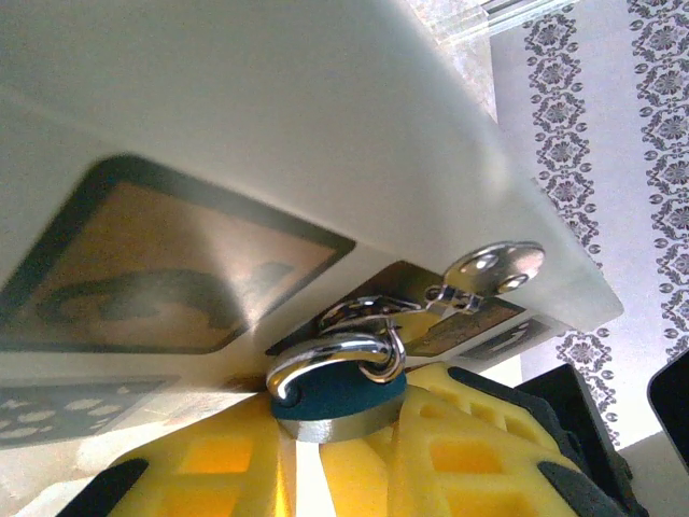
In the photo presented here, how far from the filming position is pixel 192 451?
0.225 feet

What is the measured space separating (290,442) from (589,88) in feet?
2.315

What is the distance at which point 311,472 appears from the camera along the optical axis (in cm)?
23.7

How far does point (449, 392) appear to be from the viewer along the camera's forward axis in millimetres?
117

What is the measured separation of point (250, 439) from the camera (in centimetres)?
7.2

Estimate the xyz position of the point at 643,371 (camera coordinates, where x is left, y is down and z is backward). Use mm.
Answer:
(-417, 148, -571)

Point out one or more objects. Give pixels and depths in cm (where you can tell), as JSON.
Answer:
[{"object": "cream box", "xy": [270, 129]}, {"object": "blue padlock", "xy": [336, 394], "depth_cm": 7.6}]

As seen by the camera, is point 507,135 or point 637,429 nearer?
point 637,429

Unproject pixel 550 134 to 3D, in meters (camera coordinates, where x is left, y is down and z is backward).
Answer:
(-0.323, -0.193, -0.636)

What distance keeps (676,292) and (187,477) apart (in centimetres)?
67.6

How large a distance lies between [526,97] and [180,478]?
0.733 m

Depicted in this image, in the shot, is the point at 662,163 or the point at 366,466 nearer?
the point at 366,466

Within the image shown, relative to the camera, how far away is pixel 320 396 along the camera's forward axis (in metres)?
0.076

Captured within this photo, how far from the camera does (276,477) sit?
0.061 meters

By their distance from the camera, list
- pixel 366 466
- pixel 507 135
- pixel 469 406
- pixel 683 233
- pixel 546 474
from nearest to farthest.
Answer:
pixel 546 474 → pixel 366 466 → pixel 469 406 → pixel 683 233 → pixel 507 135

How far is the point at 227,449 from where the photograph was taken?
7.2cm

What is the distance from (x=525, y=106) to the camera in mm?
656

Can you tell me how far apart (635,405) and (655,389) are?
0.573 meters
